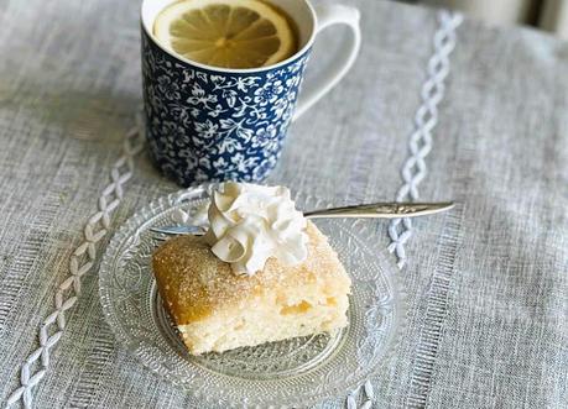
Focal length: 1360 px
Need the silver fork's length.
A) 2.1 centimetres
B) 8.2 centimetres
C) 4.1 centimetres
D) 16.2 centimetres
D
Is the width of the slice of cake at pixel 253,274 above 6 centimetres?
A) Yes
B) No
A
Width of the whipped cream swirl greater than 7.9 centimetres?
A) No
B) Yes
A
